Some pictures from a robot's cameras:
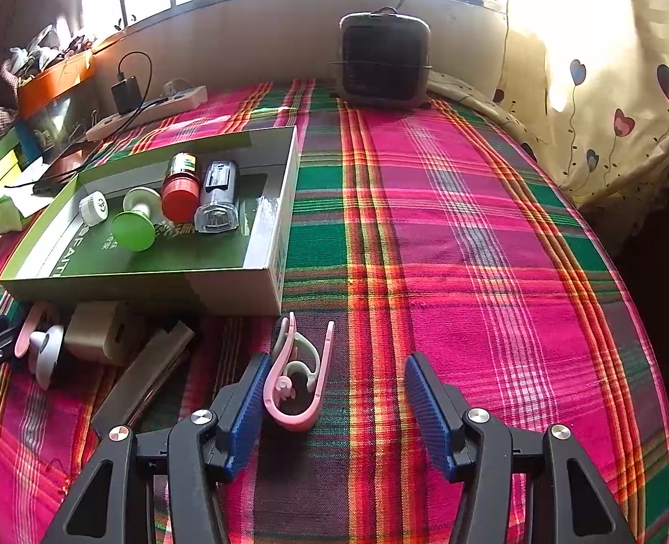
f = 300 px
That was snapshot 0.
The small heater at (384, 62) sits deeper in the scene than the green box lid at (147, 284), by 16.6cm.
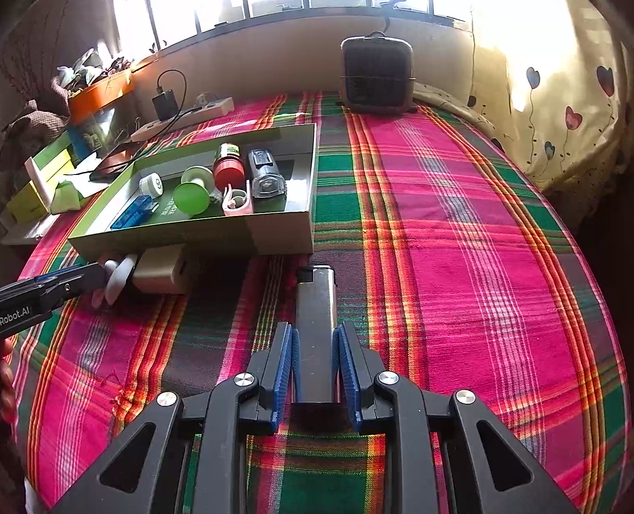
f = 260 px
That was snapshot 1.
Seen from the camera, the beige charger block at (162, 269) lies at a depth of 14.1cm.
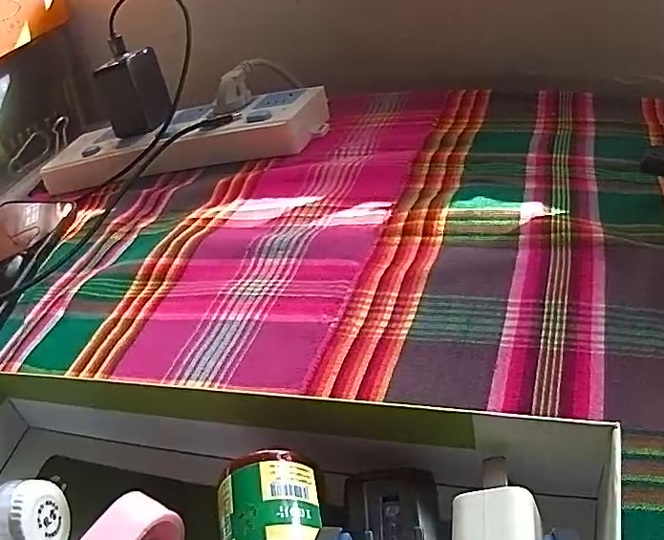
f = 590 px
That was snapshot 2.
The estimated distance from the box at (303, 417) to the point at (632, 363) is 11.7cm.
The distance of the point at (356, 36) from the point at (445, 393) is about 38.1cm.
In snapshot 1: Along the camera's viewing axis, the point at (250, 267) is 16.2cm out.
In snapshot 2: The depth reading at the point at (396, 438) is 15.3cm.
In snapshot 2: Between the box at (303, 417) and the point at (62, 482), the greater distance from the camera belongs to the point at (62, 482).
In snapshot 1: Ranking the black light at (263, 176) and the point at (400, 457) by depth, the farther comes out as the black light at (263, 176).
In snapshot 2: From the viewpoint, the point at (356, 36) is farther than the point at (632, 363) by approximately 29.9cm.
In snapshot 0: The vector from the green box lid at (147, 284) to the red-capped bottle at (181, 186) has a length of 7.9cm.
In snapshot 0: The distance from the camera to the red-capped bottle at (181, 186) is 16.6cm.
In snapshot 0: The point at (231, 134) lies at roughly 20.4cm from the camera.
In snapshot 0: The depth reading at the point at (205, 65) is 44.5cm.
